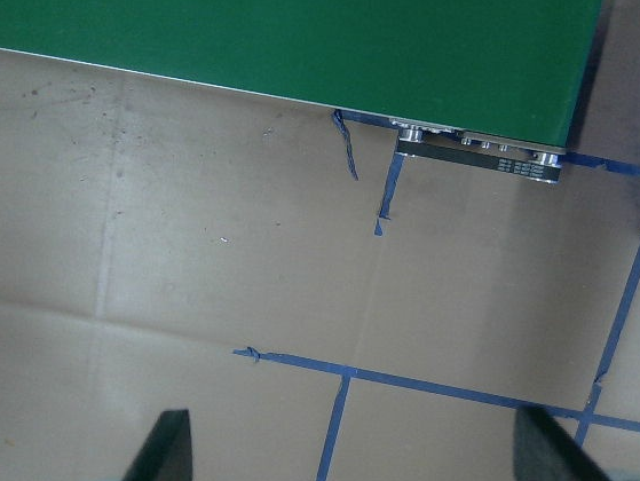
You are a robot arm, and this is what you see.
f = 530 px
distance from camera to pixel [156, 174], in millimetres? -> About 480mm.
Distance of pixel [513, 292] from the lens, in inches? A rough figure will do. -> About 20in.
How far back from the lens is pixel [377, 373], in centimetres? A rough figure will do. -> About 52cm.
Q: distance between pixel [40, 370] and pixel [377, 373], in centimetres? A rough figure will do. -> About 33cm.
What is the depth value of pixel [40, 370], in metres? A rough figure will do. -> About 0.52m.
